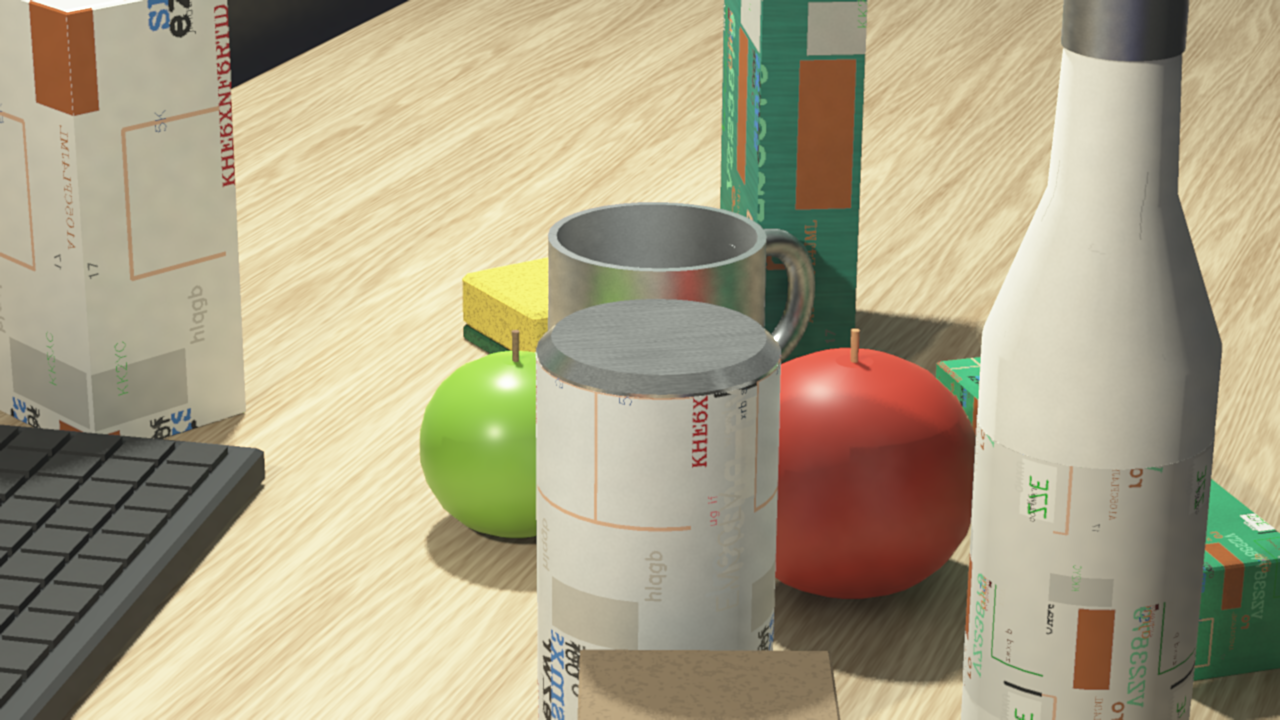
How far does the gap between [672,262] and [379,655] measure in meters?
0.23

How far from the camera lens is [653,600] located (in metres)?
0.74

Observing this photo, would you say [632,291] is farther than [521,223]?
No

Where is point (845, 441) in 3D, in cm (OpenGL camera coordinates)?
(6.2, -2.4, -83.3)

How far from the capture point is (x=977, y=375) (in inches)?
37.55

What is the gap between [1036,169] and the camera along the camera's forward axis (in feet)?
4.28

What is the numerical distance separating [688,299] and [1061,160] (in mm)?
271

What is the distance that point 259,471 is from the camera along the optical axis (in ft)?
3.11

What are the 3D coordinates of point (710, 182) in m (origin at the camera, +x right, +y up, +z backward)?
(0.033, 0.082, -1.281)

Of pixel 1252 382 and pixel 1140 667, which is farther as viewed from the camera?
pixel 1252 382

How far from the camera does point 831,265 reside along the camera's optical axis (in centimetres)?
102.3

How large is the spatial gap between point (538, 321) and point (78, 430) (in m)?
0.17

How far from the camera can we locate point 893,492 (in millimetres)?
832

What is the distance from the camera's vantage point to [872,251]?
1.19m

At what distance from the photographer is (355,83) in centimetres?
143.6

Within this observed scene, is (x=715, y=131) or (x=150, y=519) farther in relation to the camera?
(x=715, y=131)

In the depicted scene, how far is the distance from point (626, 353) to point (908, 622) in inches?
6.85

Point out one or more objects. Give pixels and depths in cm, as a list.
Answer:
- can [653, 485]: 72.5 cm
